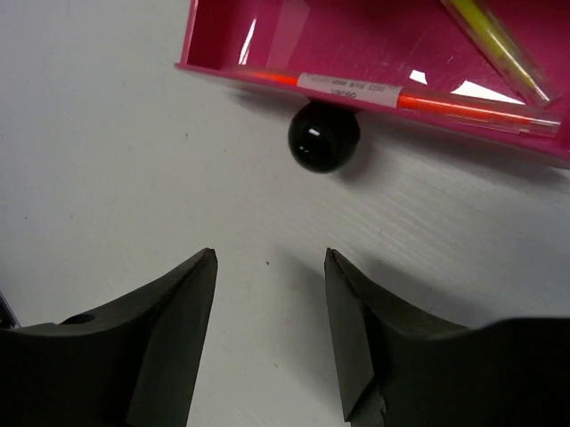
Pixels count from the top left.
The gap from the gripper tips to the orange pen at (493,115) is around 10.0 centimeters.
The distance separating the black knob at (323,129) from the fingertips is 5.7 centimeters.
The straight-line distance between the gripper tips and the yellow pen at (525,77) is 11.6 centimeters.
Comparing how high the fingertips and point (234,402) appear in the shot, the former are higher.
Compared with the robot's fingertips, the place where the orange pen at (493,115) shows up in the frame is higher.
